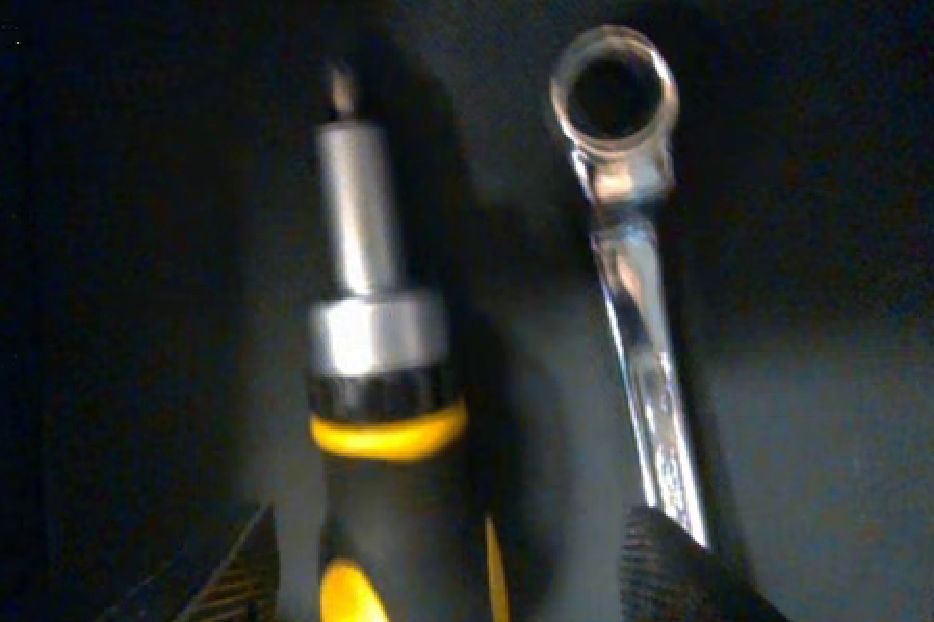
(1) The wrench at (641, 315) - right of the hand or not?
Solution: yep
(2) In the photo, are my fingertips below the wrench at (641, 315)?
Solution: Yep.
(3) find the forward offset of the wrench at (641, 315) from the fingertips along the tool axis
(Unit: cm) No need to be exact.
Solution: That'd be 3 centimeters.
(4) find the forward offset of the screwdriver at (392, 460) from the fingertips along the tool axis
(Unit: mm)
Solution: 7 millimeters more.
